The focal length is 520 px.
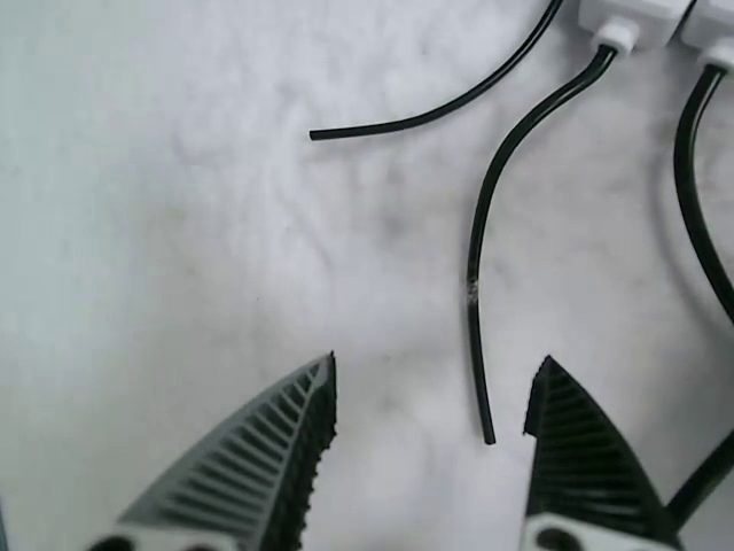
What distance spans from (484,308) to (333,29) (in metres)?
0.10

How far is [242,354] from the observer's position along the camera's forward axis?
16.3 cm

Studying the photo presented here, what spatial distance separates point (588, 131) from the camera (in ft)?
0.48

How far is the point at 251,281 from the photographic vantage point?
164mm

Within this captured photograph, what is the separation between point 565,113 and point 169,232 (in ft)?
0.42

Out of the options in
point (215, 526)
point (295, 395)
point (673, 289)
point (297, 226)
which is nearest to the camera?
point (215, 526)

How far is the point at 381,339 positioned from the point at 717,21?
120mm

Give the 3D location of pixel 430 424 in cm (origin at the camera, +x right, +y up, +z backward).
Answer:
(2.2, -4.4, -14.9)

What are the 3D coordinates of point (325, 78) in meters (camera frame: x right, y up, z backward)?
(-0.010, 0.060, -0.165)

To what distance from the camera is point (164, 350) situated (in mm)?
169

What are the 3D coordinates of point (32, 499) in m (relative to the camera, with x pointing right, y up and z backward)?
(-0.109, -0.078, -0.176)

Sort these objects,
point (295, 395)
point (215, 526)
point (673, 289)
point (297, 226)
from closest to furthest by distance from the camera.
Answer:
point (215, 526) < point (295, 395) < point (673, 289) < point (297, 226)

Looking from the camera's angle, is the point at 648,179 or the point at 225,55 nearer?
the point at 648,179

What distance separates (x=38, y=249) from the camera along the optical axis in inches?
7.20

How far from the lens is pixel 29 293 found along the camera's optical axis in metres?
0.18

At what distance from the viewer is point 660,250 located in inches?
5.52

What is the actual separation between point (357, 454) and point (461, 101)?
10.7 centimetres

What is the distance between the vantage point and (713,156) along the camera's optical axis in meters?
0.14

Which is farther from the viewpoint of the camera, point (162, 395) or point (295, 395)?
point (162, 395)

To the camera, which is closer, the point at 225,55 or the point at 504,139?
the point at 504,139

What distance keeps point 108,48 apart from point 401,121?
0.11 metres

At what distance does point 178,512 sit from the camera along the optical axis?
0.271 feet

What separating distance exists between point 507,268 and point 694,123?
6.0cm
